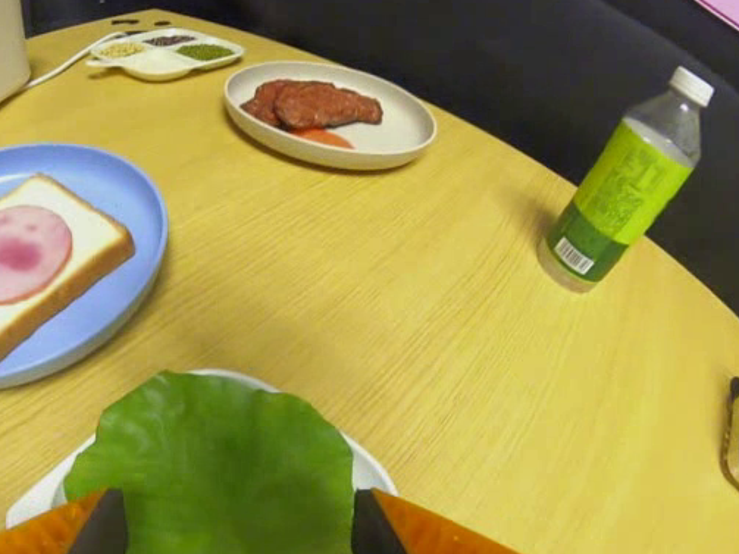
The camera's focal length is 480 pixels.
Input: What's the straight distance from the white tray at (x=35, y=498) over to the round table at (x=360, y=313)?
Output: 0.205 metres
Input: Work out how far the round table at (x=360, y=313) is from the camera's viewpoint.
Output: 0.281 metres
Input: What distance separates pixel (x=130, y=282) from the green label at (x=625, y=187)?
Output: 0.326 metres
Input: From the camera's point of view, which is nearer: the green label at (x=625, y=187) or the white tray at (x=35, y=498)?
Output: the white tray
Input: What depth does the camera see pixel (x=372, y=266) at?
Output: 0.312 metres
